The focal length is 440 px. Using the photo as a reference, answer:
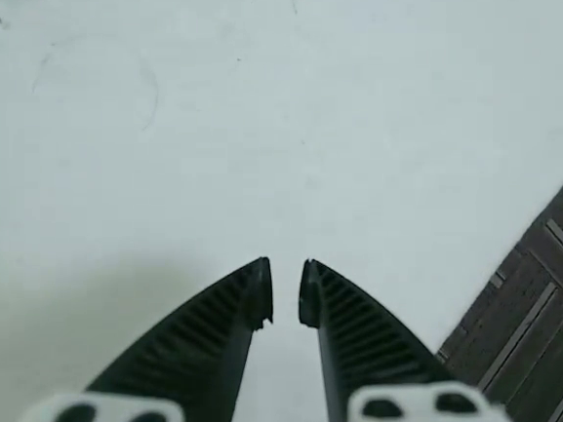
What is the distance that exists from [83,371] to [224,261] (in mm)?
63

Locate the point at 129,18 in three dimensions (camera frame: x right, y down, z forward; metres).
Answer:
(-0.055, -0.069, 0.160)

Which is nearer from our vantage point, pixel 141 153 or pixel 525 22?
pixel 141 153

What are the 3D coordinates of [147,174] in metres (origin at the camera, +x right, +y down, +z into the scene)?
(-0.049, -0.013, 0.164)

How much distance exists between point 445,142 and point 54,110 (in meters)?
0.153

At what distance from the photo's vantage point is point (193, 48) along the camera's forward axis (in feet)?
0.541

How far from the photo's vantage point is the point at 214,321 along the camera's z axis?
0.343ft

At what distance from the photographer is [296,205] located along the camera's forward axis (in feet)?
0.575

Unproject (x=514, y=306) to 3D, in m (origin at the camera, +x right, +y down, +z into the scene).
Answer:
(0.492, 0.202, 0.916)

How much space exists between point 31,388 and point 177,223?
0.250ft

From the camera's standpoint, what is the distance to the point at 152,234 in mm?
166

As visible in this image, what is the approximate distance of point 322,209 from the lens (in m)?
0.178

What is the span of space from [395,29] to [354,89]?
0.101 feet

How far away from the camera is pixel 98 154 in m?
0.161

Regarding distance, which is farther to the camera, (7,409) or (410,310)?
(410,310)

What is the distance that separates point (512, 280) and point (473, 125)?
2.796 ft

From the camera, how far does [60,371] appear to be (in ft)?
0.530

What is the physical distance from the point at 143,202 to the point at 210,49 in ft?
0.205

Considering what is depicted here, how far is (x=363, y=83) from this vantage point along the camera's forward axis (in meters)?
0.178

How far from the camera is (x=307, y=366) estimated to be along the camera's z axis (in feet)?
0.589

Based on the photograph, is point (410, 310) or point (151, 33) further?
point (410, 310)
